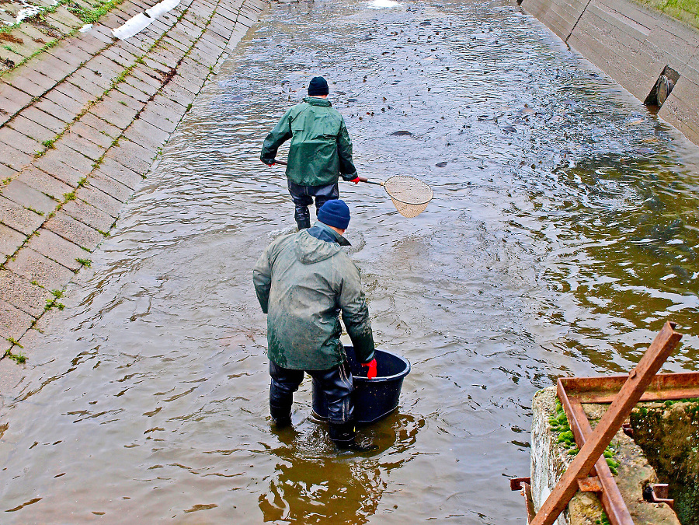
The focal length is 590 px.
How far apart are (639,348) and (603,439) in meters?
3.43

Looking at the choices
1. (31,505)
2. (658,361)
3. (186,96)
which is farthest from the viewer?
(186,96)

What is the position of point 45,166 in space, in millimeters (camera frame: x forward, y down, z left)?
(8633, -1407, 4478)

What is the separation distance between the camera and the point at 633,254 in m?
7.36

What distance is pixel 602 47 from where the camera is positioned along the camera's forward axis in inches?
642

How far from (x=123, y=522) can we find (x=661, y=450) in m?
3.58

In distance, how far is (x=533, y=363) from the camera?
18.5 ft

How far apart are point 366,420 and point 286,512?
3.43 feet

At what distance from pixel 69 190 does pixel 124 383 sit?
4.29 m

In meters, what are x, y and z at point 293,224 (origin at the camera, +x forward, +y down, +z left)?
(8.42, -0.55, 0.81)

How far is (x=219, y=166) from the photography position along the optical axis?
34.3 ft

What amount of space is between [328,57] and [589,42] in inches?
304

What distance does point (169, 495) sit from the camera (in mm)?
4266

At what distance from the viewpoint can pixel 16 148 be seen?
8.58 metres

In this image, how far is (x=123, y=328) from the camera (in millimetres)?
6191

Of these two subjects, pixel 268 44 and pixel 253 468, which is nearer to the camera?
pixel 253 468

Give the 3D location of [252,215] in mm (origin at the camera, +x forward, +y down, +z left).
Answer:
(8711, -704, 1437)

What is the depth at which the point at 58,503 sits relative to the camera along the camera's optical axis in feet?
13.8

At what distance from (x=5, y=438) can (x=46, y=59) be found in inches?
344

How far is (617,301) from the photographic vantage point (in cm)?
652

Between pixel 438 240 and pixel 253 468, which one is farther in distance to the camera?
pixel 438 240

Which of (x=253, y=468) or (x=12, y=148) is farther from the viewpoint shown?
(x=12, y=148)

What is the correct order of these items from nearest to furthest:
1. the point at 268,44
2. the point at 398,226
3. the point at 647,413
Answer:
the point at 647,413
the point at 398,226
the point at 268,44
